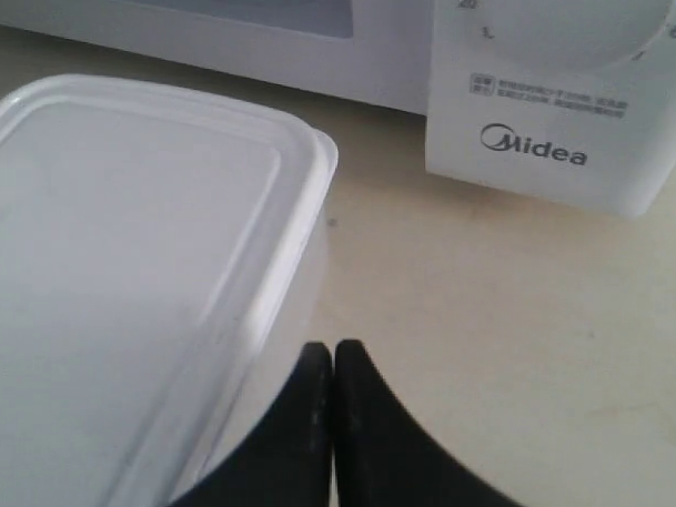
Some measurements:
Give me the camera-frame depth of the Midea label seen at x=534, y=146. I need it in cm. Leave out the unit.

19.5

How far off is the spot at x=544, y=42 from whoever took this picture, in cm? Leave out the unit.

14.8

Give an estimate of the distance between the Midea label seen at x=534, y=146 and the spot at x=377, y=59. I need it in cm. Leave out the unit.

8.0

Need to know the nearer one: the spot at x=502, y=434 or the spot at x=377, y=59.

spot at x=502, y=434

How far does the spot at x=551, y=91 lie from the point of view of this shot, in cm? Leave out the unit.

17.4

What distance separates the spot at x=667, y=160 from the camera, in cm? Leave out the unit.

18.4

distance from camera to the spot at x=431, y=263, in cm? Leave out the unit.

22.6

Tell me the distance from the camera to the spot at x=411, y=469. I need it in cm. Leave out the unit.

7.2

